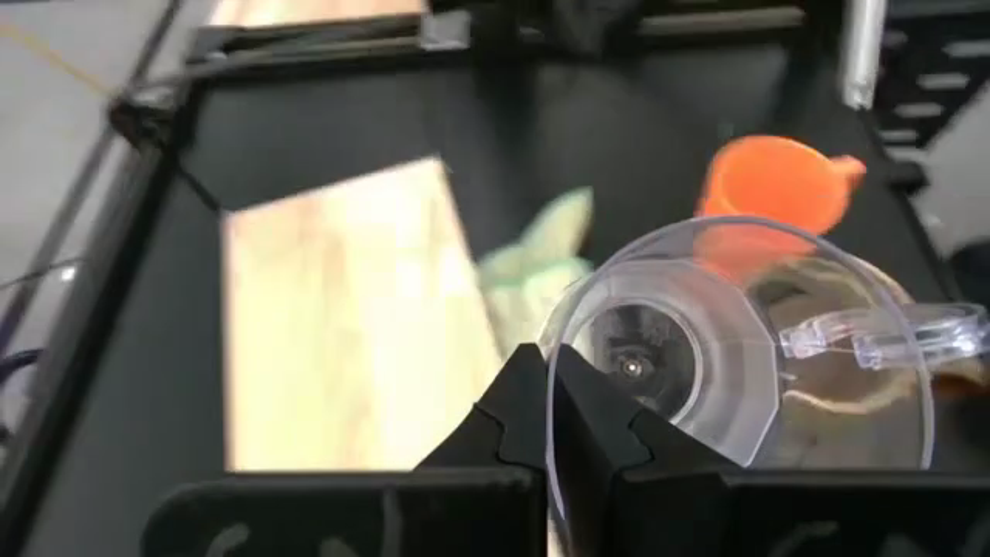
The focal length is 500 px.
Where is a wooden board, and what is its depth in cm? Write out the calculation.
Position in the image: (362, 364)
Edges: (227, 316), (485, 314)
Apparent span = sqrt((485 - 227)^2 + (316 - 314)^2) = 258 px
Physical span: about 21.0 cm
Distance = focal length * physical span / apparent span = 500 * 21.0 / 258 = 40.7 cm
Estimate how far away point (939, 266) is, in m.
0.413
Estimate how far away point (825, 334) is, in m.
0.129
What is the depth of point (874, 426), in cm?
11.8
